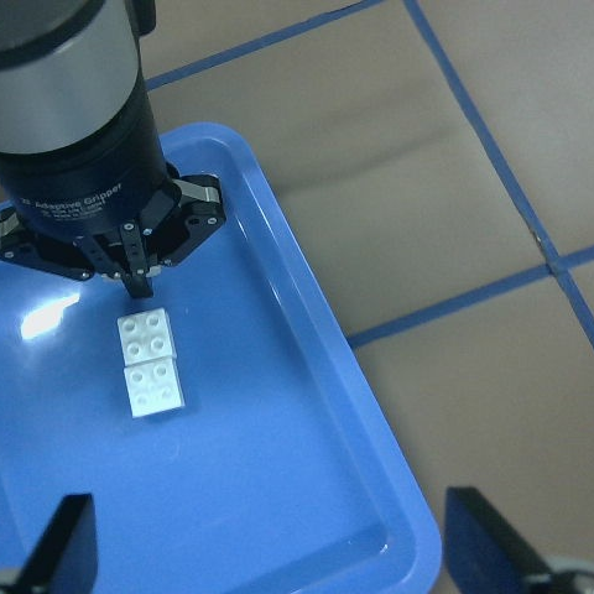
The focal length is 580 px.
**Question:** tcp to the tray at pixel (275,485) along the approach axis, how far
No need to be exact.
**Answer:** around 20 cm

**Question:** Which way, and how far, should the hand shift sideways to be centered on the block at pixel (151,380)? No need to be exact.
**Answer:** left: 6 cm

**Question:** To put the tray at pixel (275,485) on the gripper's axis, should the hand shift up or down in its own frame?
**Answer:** down

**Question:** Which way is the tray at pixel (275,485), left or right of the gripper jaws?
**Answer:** right

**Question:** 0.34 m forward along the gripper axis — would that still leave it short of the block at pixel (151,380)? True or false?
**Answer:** false

